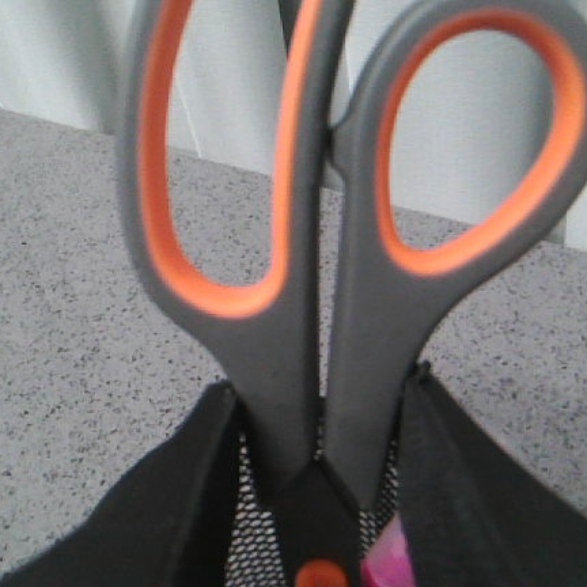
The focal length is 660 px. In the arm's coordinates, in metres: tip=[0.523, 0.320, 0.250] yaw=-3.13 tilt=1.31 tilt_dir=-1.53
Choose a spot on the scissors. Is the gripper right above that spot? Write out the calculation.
Scissors: at (344, 220)
Where the gripper would land: (325, 427)
Offset right in the picture ~ 0.007 m
Offset up in the picture ~ 0.003 m
Picture right, in the arm's axes = (cos(yaw), sin(yaw)) = (cos(-3.13), sin(-3.13)) = (-1.000, -0.012)
Picture up, in the arm's axes = (-sin(yaw), cos(yaw)) = (0.012, -1.000)
Move = offset right * picture right + offset up * picture up = 0.007 * (-1.000, -0.012) + 0.003 * (0.012, -1.000) = (-0.007, -0.003) m
Goal = tip + move = (0.523, 0.320) + (-0.007, -0.003) = (0.516, 0.317) m
Distance to move = sqrt((-0.007)**2 + (-0.003)**2) = 0.008 m
Lined up (within 0.02 m)? 0.008 < 0.02, so yes
